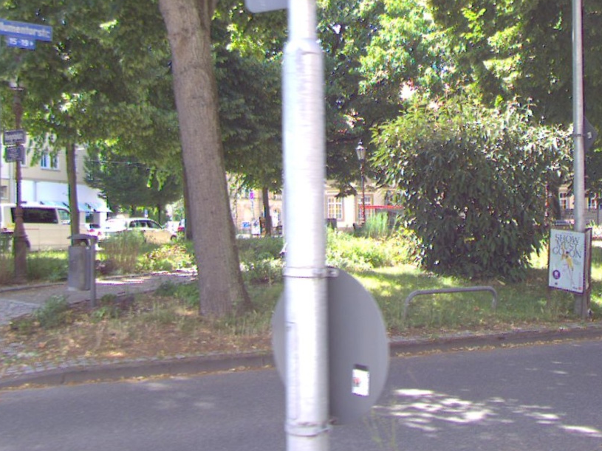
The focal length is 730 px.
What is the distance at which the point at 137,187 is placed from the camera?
196 feet

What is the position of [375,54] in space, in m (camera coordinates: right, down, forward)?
(3.39, -7.39, 32.38)

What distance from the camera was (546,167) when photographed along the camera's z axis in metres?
12.6

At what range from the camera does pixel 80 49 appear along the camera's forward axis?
18.7m

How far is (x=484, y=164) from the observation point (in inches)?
485

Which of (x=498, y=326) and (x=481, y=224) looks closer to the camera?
(x=498, y=326)

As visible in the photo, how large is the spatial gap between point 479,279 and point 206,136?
6018 mm

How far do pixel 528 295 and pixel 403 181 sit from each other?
348 centimetres

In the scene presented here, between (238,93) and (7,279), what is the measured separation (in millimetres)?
14547

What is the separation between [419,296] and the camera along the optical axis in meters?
10.5

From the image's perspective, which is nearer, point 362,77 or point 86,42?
point 86,42

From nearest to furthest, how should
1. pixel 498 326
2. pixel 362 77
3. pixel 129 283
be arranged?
1. pixel 498 326
2. pixel 129 283
3. pixel 362 77

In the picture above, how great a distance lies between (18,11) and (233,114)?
18.3 meters

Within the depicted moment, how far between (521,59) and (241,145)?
47.0 feet

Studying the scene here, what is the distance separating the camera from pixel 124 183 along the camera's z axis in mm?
59082

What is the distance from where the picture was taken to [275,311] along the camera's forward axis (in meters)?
9.02

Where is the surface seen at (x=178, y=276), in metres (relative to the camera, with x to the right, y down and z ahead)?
(-1.91, 0.76, 11.55)

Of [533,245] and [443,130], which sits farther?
[533,245]

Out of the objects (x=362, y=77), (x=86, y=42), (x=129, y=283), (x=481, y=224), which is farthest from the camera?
(x=362, y=77)

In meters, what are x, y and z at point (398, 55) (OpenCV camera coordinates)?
(4.44, -7.41, 32.58)

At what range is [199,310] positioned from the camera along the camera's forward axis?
895 cm

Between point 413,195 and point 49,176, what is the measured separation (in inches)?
2112

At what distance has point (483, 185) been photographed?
40.8ft
